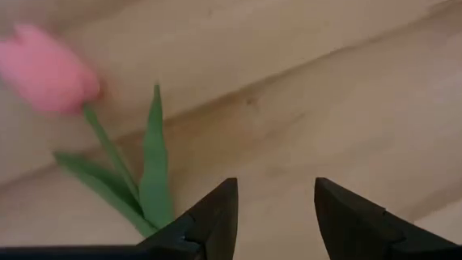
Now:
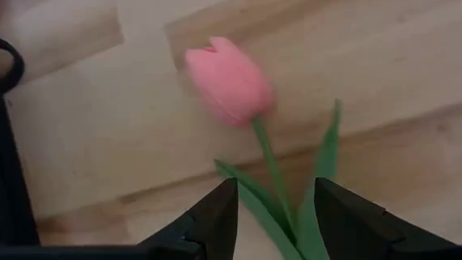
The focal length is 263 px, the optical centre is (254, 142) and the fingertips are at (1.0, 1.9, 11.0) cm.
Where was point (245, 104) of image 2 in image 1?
[63, 94]
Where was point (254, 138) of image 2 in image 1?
[88, 125]
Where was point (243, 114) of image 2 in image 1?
[64, 104]
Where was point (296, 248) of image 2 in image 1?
[144, 219]
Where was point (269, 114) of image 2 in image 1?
[102, 101]
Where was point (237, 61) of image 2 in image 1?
[50, 53]
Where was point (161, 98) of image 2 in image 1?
out of view
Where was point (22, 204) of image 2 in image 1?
out of view
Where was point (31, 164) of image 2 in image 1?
out of view
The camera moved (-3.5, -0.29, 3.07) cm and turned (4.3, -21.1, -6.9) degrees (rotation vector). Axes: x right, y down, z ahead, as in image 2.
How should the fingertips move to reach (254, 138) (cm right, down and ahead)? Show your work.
Match in image 1: (88, 125)
Lens distortion: small
With the camera's turn undone = (88, 125) rotated by (-4.3, 21.1, 6.9) degrees = (204, 134)
Shift in x = 204 − 254 = -50 px
Pixels from centre = 204 − 254 = -50 px
Depth = (focal length × move right − pixels from centre × move ahead) / shift = (263 × (-3.5) − (-50) × 3.07) / (-50) = (-920.5 − (-153.5)) / (-50) = -767 / (-50) = 15.3 cm
Right of the camera = (x − centre x) × depth / focal length = (254 − 254) × 15.3 / 263 = 0.0 cm
Down from the camera = (y − centre y) × depth / focal length = (138 − 142) × 15.3 / 263 = -0.2 cm
From the fingertips = (right, down, depth) − fingertips = (0.0, -0.2, 15.3) − (1.0, 1.9, 11.0) = (-1.0, -2.1, 4.3) cm
Between the fingers? no
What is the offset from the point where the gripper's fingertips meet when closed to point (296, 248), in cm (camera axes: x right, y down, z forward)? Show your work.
Match in image 1: (144, 219)
Lens distortion: small
With the camera's turn undone = (144, 219) rotated by (-4.3, 21.1, 6.9) degrees = (236, 226)
Shift in x = 236 − 296 = -60 px
Pixels from centre = 236 − 254 = -18 px
Depth = (focal length × move right − pixels from centre × move ahead) / shift = (263 × (-3.5) − (-18) × 3.07) / (-60) = (-920.5 − (-55.26)) / (-60) = -865.24 / (-60) = 14.4 cm
Right of the camera = (x − centre x) × depth / focal length = (296 − 254) × 14.4 / 263 = 2.3 cm
Down from the camera = (y − centre y) × depth / focal length = (248 − 142) × 14.4 / 263 = 5.8 cm
From the fingertips = (right, down, depth) − fingertips = (2.3, 5.8, 14.4) − (1.0, 1.9, 11.0) = (1.3, 3.9, 3.4) cm
Between the fingers? no
